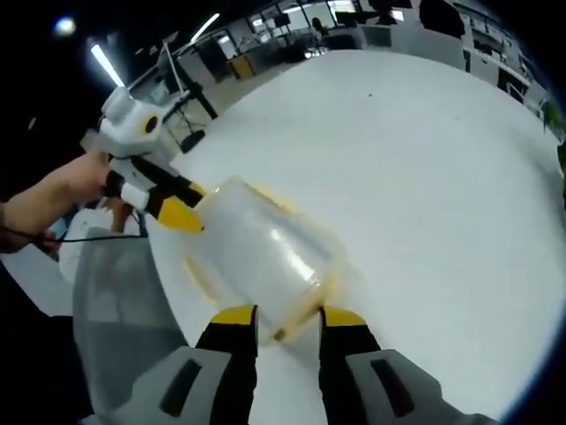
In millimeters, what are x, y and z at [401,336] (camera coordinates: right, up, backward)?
(112, -115, -129)

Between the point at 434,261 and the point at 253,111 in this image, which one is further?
the point at 253,111

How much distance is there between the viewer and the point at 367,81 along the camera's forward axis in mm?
381

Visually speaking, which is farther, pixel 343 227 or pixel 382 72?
pixel 382 72

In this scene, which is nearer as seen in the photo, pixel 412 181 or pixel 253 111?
pixel 412 181

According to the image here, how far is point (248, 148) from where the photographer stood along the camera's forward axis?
0.377 metres

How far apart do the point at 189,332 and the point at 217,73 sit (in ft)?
17.930

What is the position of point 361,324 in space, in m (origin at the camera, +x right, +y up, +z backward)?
(0.038, -0.053, -0.078)

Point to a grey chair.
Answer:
(115,311)

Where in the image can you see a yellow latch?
[281,334]

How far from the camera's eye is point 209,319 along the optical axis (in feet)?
0.702

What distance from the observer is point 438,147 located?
21.0 cm

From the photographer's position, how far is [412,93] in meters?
0.299

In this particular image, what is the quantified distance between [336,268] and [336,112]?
31.8 cm

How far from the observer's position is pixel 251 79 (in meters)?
3.424

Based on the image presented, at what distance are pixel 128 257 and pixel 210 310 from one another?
0.870 ft

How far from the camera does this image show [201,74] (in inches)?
135.83

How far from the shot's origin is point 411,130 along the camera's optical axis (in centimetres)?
24.5

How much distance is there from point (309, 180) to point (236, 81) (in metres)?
5.162
